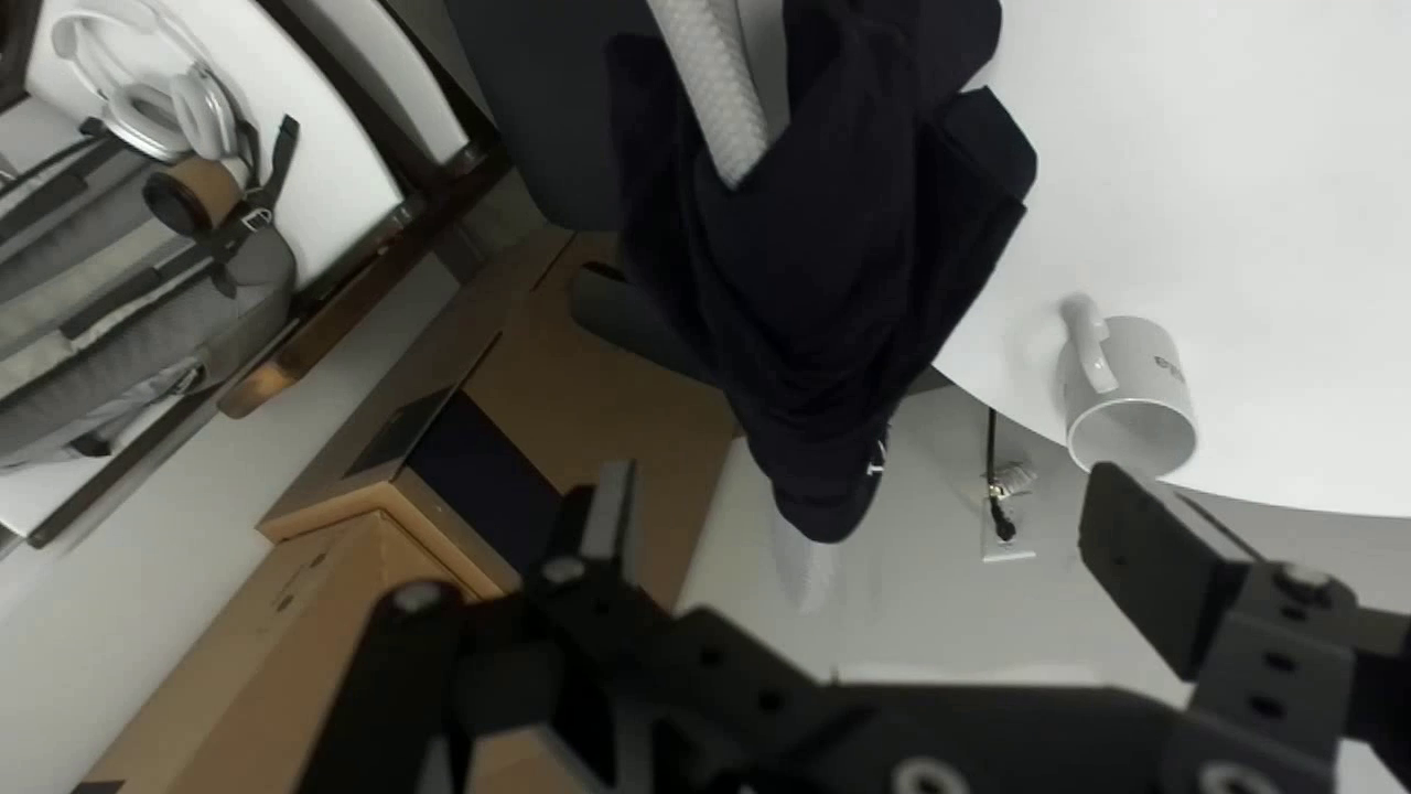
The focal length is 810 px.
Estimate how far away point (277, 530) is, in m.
1.182
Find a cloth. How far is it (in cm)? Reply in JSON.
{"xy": [827, 254], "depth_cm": 26.8}
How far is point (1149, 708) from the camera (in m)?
0.094
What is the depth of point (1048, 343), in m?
0.650
